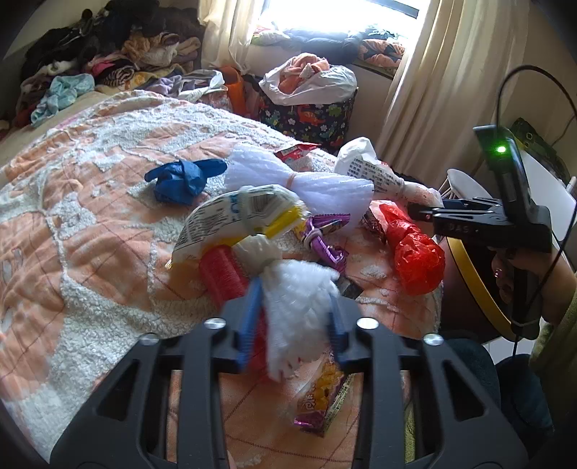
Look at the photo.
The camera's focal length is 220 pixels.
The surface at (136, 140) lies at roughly 28 centimeters from the camera.
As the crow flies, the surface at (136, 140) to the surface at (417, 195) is 42 centimeters.
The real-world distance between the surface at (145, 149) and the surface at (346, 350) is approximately 34 centimeters.
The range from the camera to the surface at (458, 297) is 23 centimeters.
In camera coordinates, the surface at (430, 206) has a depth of 23 centimeters.
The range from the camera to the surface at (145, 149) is 26 centimeters.
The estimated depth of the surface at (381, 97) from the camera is 110 centimeters.
